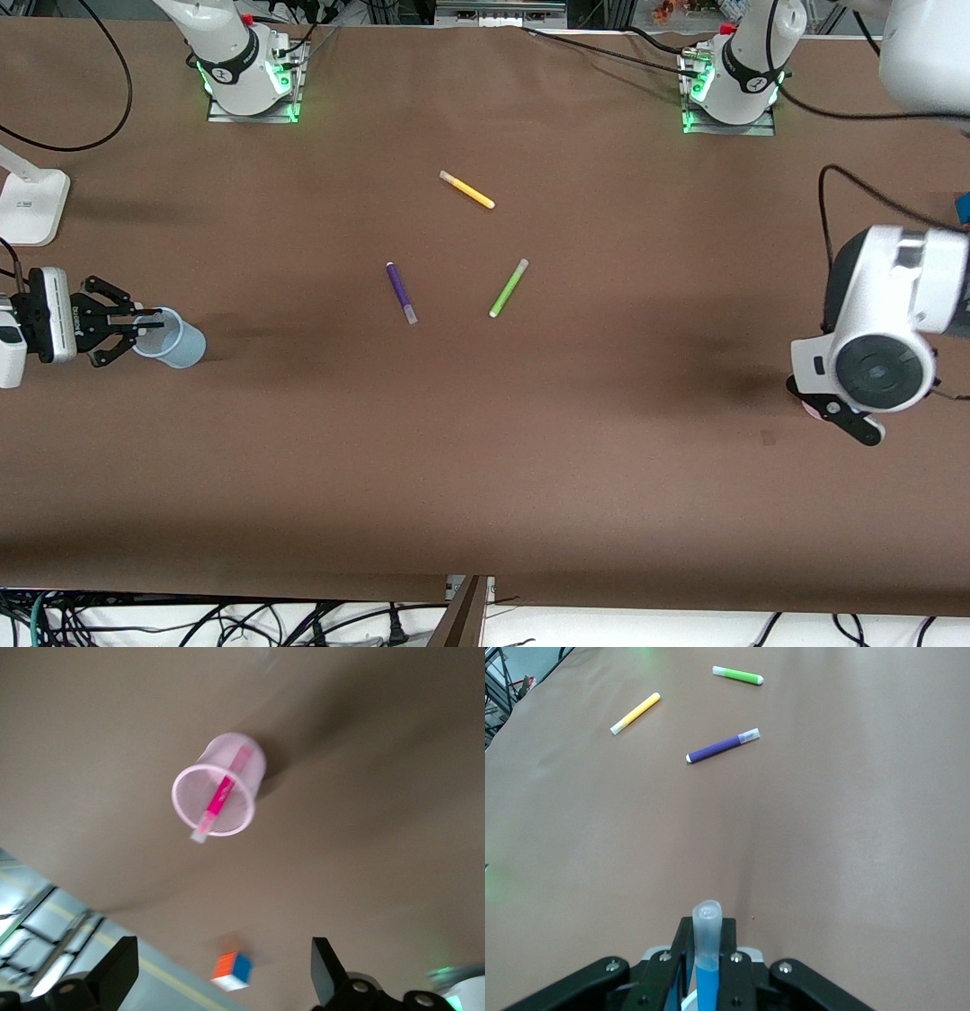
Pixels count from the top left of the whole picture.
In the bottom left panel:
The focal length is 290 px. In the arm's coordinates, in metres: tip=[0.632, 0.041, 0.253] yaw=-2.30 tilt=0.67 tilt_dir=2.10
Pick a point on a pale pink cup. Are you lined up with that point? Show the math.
Pale pink cup: pixel (221, 795)
Where the gripper would land if lowered straight down: (284, 746)
Offset right in the image ≈ -0.060 m
Offset up in the image ≈ -0.032 m
Image right, in the arm's axes = (cos(yaw), sin(yaw)) = (cos(-2.30), sin(-2.30)) = (-0.666, -0.746)
Image up, in the arm's axes = (-sin(yaw), cos(yaw)) = (0.746, -0.666)
Move = offset right × image right + offset up × image up = -0.060 × (-0.666, -0.746) + (-0.032) × (0.746, -0.666) = (0.016, 0.066) m
New position = tip + move = (0.632, 0.041) + (0.016, 0.066) = (0.648, 0.107) m
Length of the move = √(0.016² + 0.066²) = 0.068 m
Lined up (within 0.02 m)? 0.068 ≥ 0.02, so no
